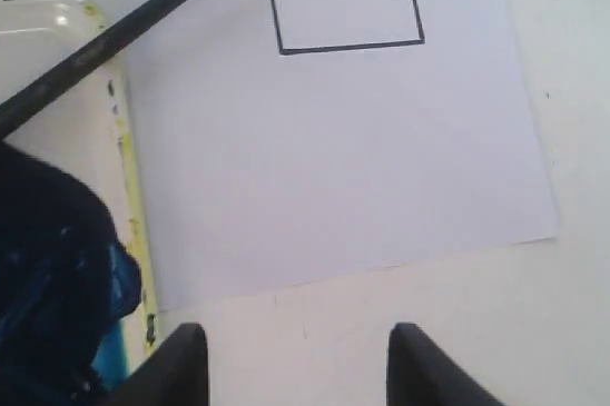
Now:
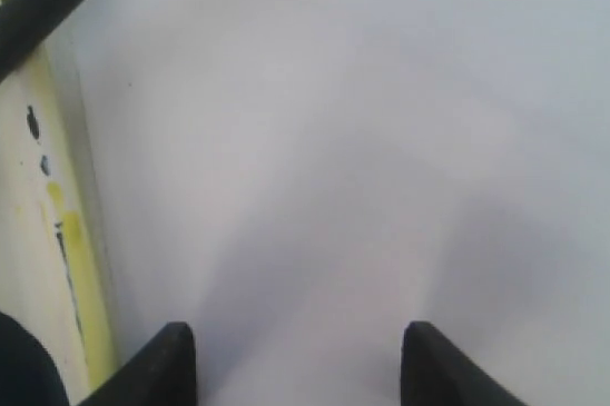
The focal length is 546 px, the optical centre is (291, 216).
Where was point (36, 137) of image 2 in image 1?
[111, 95]
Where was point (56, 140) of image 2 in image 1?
[121, 99]
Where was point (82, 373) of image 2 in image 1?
[127, 209]
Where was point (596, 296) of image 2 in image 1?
[369, 205]
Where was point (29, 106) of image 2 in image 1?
[110, 80]
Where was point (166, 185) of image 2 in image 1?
[170, 130]
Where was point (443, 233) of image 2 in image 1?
[304, 169]
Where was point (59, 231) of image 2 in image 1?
[120, 141]
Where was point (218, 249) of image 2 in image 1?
[194, 164]
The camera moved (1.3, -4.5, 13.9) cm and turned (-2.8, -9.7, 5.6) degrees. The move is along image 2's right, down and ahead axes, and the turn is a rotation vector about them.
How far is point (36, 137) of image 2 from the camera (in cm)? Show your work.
Match in image 1: (111, 95)
Lens distortion: small
With the camera's turn undone = (111, 95) rotated by (2.8, 9.7, -5.6) degrees = (196, 86)
Parallax in x = 196 - 36 = 160 px
Pixels from centre = 196 - 291 = -95 px
Depth = (focal length * move right - pixels from centre * move ahead) / parallax = (546 * 1.3 - (-95) * 13.9) / 160 = (709.8 - (-1320.5)) / 160 = 2030.3 / 160 = 12.7 cm
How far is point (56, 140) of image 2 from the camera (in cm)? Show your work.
Match in image 1: (121, 99)
Lens distortion: small
With the camera's turn undone = (121, 99) rotated by (2.8, 9.7, -5.6) degrees = (205, 88)
Parallax in x = 205 - 56 = 149 px
Pixels from centre = 205 - 291 = -86 px
Depth = (focal length * move right - pixels from centre * move ahead) / parallax = (546 * 1.3 - (-86) * 13.9) / 149 = (709.8 - (-1195.4)) / 149 = 1905.2 / 149 = 12.8 cm
